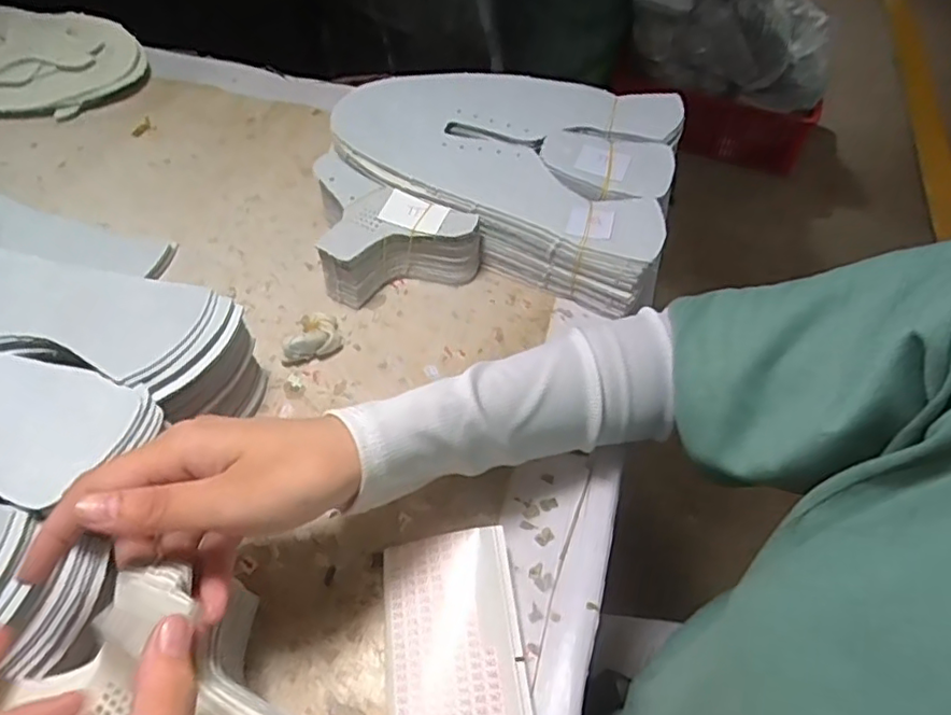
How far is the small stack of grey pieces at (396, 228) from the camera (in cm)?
48.3
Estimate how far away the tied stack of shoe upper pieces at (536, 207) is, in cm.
52.4
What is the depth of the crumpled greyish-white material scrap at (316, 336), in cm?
43.8
